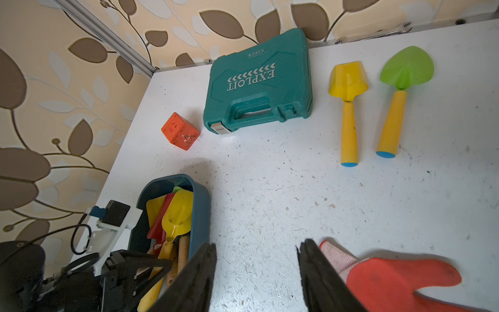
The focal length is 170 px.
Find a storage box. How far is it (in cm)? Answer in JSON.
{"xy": [260, 85], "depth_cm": 36.4}
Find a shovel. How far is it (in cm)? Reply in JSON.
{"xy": [347, 79], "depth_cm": 32.4}
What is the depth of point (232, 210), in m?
0.359
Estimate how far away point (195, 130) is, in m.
0.450
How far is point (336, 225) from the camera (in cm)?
27.8
